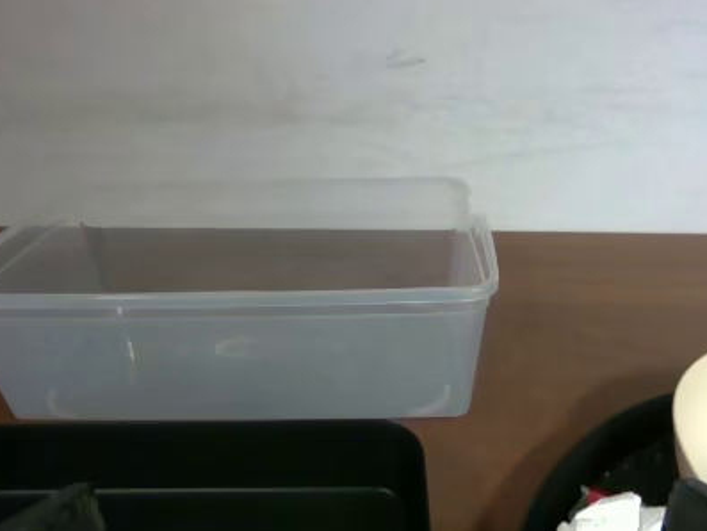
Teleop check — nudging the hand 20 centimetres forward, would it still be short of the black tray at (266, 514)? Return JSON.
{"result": false}
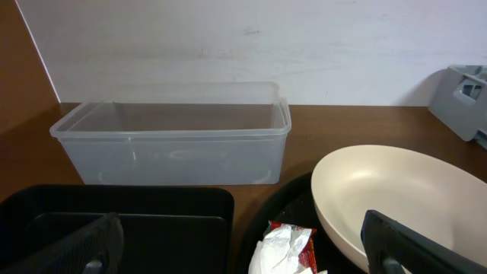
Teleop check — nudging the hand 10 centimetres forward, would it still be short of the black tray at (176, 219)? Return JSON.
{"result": true}
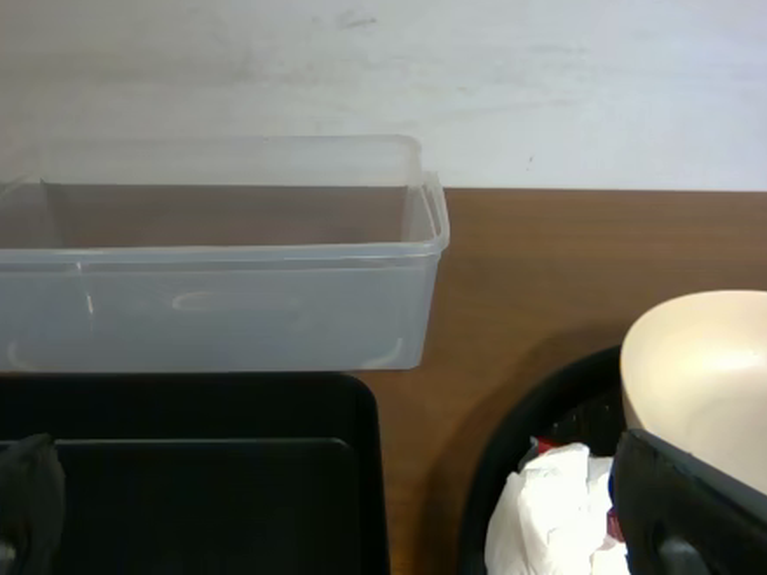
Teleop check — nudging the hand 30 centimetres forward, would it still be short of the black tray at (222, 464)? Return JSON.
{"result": false}
